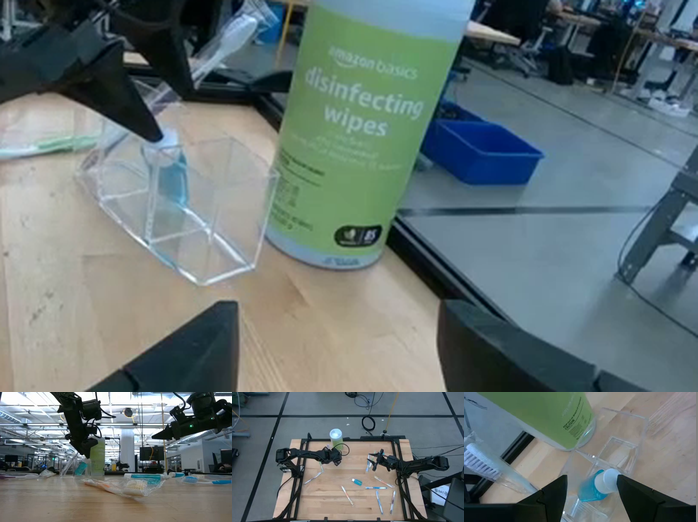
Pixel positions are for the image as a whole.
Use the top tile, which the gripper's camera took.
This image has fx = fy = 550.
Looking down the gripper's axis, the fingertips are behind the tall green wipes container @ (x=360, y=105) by 26.8 cm.
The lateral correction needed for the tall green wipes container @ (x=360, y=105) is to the right.
